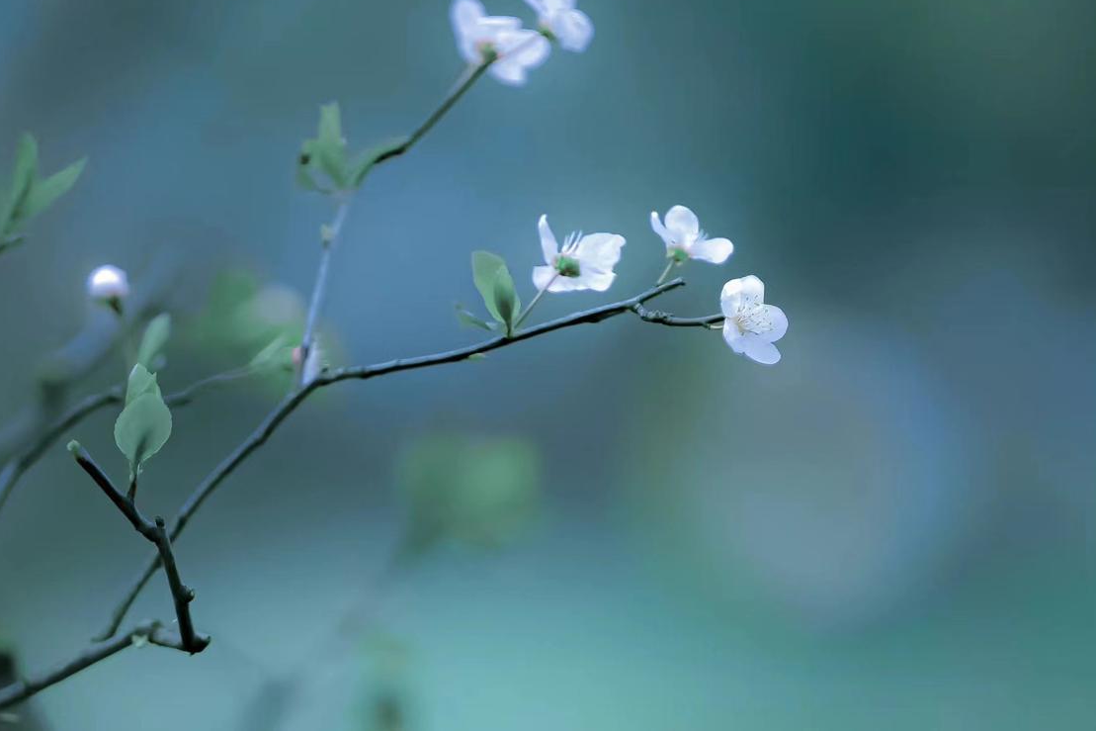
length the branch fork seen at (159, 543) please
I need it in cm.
5.6
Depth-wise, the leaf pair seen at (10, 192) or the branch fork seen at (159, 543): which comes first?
branch fork
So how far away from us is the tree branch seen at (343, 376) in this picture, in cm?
42.8
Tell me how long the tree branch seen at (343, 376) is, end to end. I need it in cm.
17.5
